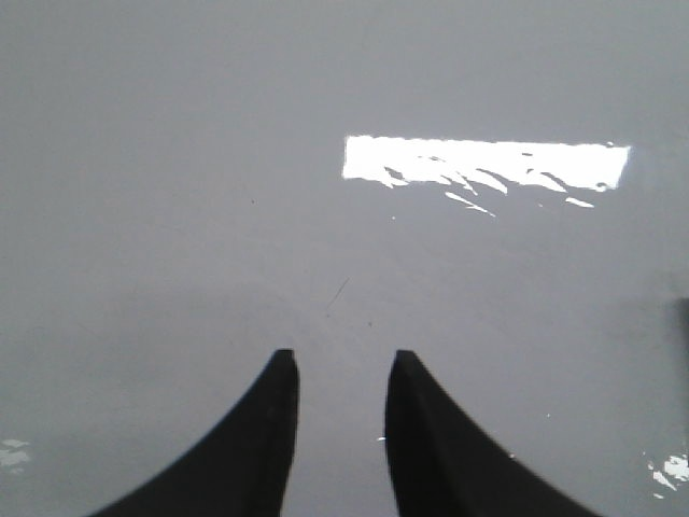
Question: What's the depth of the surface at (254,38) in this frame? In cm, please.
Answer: Approximately 27.3 centimetres.

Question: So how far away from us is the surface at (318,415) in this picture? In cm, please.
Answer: Approximately 23.1 centimetres.

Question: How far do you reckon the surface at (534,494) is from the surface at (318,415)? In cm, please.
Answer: Approximately 17.4 centimetres.

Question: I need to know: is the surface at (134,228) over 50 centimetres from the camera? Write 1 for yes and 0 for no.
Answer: 0

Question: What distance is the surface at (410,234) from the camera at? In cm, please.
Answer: Approximately 25.4 centimetres.

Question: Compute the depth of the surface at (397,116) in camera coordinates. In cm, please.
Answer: Approximately 26.8 centimetres.

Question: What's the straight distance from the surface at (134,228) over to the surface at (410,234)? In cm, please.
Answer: Approximately 12.9 centimetres.

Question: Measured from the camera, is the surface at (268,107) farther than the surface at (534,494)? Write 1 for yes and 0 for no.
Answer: 1

